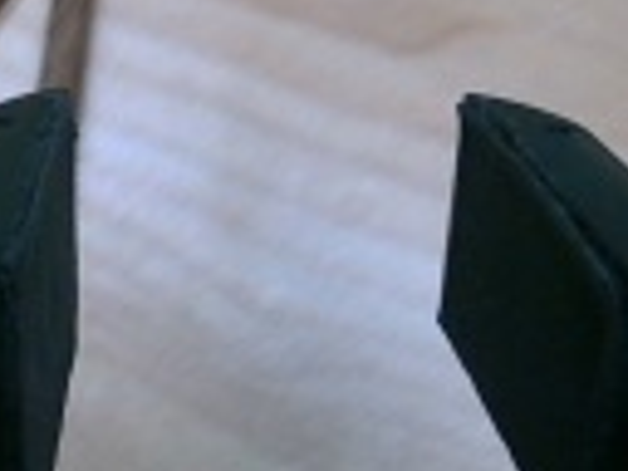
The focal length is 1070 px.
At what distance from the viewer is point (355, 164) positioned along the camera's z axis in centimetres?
17.5

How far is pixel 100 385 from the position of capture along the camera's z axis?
155 millimetres

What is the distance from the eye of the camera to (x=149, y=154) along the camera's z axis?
0.171 m

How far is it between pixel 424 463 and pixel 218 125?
62 mm

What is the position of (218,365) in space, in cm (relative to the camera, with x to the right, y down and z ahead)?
(-1.5, 1.9, 15.8)

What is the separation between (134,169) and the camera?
6.66 inches

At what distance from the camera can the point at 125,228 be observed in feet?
0.541

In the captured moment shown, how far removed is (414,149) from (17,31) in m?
0.070

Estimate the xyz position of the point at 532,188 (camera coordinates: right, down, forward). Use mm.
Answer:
(17, -4, 87)

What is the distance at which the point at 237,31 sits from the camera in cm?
18.2

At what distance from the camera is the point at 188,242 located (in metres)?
0.165

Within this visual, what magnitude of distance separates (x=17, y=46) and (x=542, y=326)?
4.72 inches

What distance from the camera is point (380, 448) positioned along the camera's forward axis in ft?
0.512

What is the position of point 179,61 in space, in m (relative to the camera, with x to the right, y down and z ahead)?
(-0.023, -0.030, 0.179)

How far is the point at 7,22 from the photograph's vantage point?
0.178m
